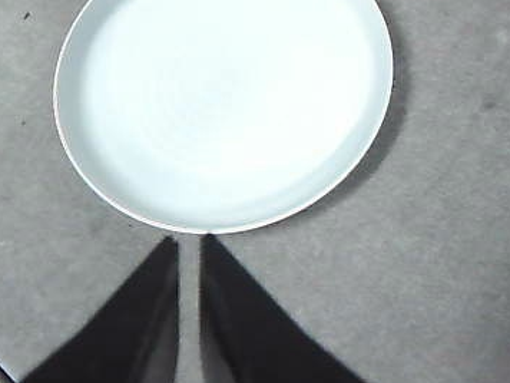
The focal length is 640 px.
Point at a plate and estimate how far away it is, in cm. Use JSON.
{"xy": [224, 75], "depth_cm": 36.6}
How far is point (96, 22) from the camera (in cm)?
39.1
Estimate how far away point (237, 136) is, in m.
0.35
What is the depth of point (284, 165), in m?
0.34
